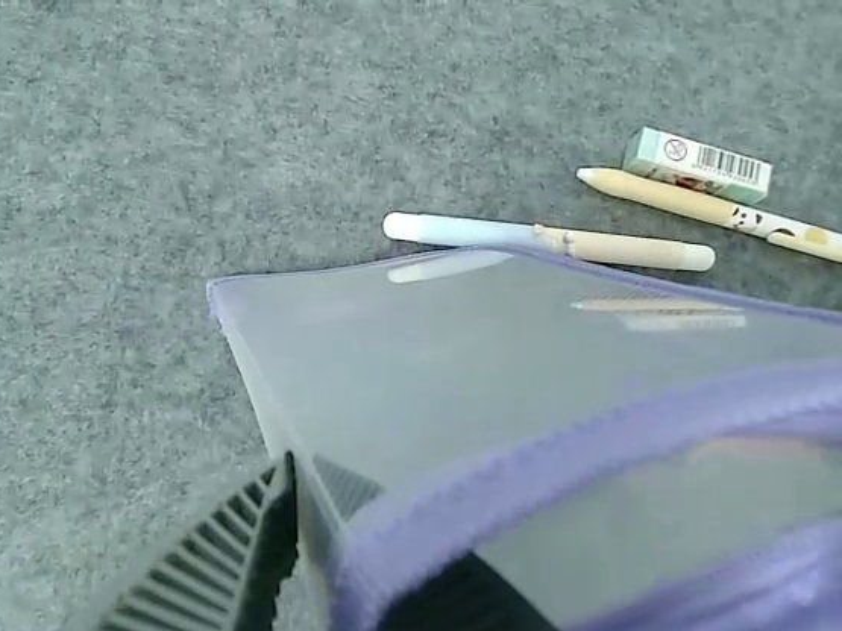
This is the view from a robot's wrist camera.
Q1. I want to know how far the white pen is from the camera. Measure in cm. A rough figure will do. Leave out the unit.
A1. 29

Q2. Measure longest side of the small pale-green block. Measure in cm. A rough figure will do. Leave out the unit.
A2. 6

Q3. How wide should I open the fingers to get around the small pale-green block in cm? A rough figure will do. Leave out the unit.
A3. 2

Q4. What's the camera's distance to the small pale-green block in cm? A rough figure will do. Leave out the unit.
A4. 29

